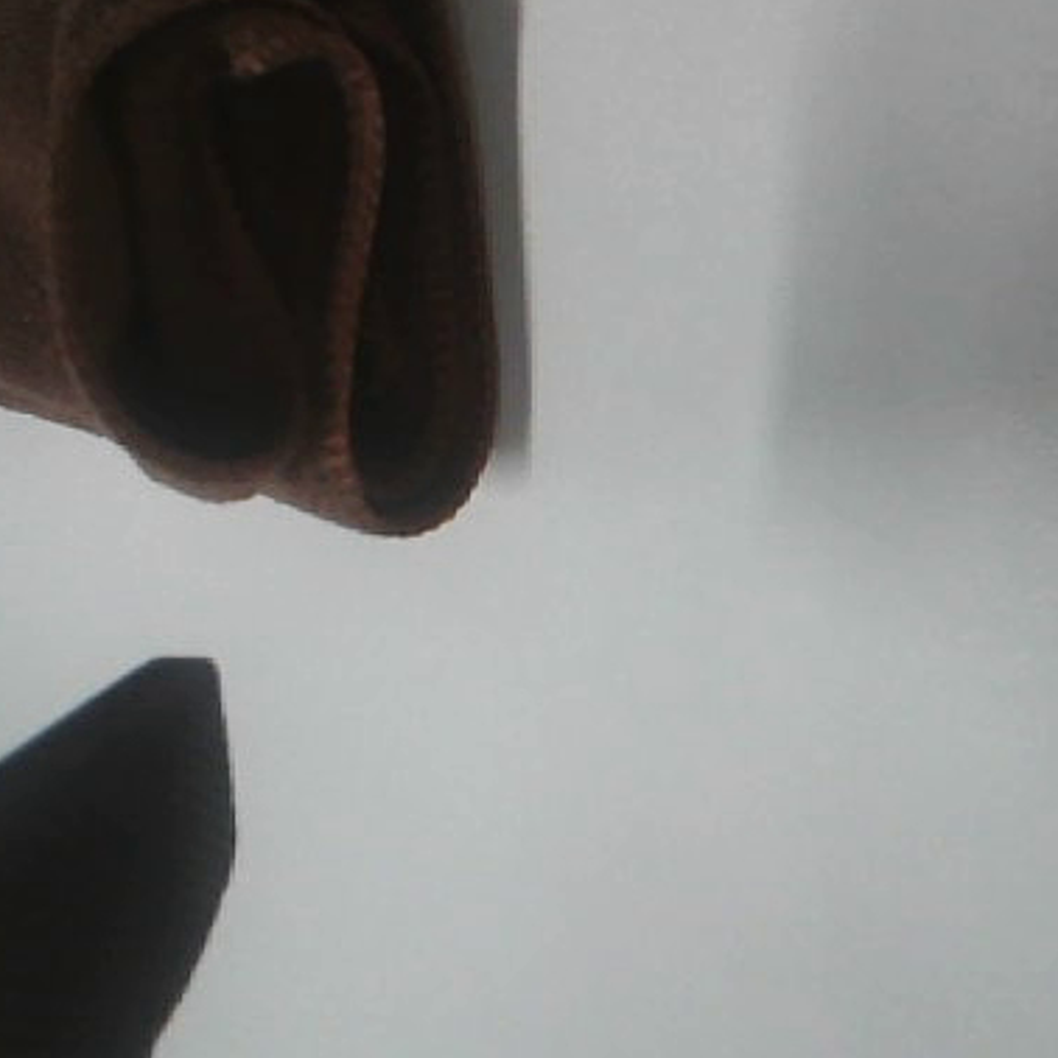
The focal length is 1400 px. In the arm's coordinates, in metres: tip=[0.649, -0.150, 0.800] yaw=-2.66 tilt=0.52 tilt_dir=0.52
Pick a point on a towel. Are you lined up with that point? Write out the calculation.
Towel: at (152, 183)
Going straight down, the gripper lands at: (944, 506)
Error right in the picture ≈ -0.095 m
Error up in the picture ≈ 0.032 m
Picture right, in the arm's axes = (cos(yaw), sin(yaw)) = (cos(-2.66), sin(-2.66)) = (-0.886, -0.463)
Picture up, in the arm's axes = (-sin(yaw), cos(yaw)) = (0.463, -0.886)
Move = error right × picture right + error up × picture up = -0.095 × (-0.886, -0.463) + 0.032 × (0.463, -0.886) = (0.099, 0.016) m
Goal = tip + move = (0.649, -0.150) + (0.099, 0.016) = (0.748, -0.134) m
Length of the move = √(0.099² + 0.016²) = 0.100 m
Lined up (within 0.02 m)? 0.100 ≥ 0.02, so no
